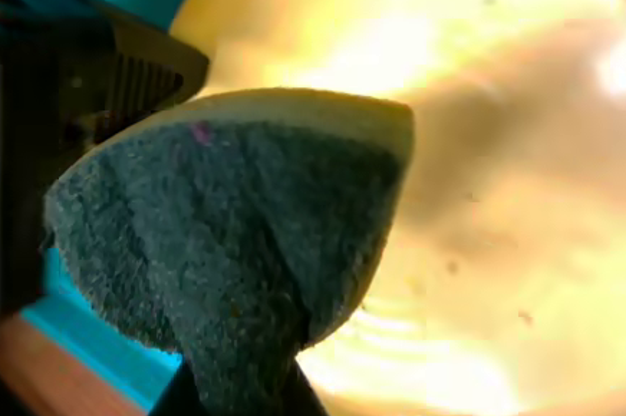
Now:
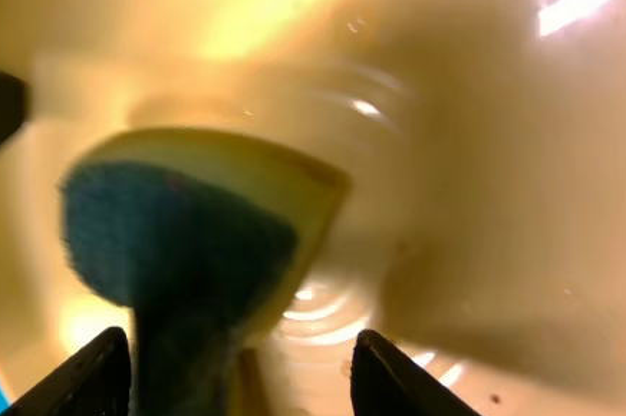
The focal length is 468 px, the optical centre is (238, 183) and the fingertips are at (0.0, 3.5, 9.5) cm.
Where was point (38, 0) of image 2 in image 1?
[229, 3]
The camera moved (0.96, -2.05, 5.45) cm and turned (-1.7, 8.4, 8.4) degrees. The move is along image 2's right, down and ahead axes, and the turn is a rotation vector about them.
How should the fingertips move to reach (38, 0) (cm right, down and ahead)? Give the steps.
Same point in image 1: (229, 3)
Lens distortion: small
Corrected for the turn = (229, 3) rotated by (1.7, -8.4, -8.4) degrees = (131, -8)
Shift in x = 131 - 38 = 93 px
Pixels from centre = 131 - 238 = -107 px
Depth = (focal length * move right - pixels from centre * move ahead) / shift = (468 * 0.96 - (-107) * 5.45) / 93 = (449.28 - (-583.15)) / 93 = 1032.43 / 93 = 11.1 cm
Right of the camera = (x - centre x) * depth / focal length = (38 - 238) * 11.1 / 468 = -4.7 cm
Down from the camera = (y - centre y) * depth / focal length = (0 - 183) * 11.1 / 468 = -4.3 cm
Offset = (right, down, depth) - fingertips = (-4.7, -4.3, 11.1) - (0.0, 3.5, 9.5) = (-4.7, -7.8, 1.6) cm
If I closed now, would that point be between the fingertips? no
